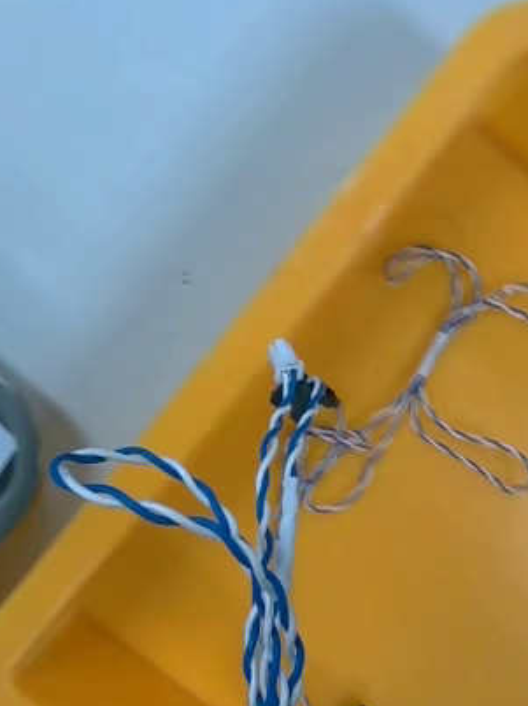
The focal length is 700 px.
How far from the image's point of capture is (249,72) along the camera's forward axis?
290mm

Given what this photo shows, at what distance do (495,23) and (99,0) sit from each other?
0.156 metres

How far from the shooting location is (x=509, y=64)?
0.229 meters

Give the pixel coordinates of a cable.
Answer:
(269,606)

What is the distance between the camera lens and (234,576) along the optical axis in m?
0.297

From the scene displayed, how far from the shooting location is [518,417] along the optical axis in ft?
0.950

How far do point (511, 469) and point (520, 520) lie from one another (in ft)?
0.076

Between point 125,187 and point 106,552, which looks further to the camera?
point 125,187

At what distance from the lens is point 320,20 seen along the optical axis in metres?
0.288

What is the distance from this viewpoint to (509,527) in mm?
292

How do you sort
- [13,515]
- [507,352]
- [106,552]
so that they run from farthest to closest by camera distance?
[507,352]
[13,515]
[106,552]

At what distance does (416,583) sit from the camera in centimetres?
29.4

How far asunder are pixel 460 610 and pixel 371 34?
24.3 cm

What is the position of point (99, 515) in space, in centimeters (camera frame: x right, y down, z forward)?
(-5.7, 5.6, 23.6)

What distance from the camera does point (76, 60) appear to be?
0.292 metres

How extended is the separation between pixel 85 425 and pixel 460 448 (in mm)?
161

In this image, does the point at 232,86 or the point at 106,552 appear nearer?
the point at 106,552

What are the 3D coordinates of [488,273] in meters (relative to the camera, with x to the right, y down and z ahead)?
(0.093, -0.032, 0.288)
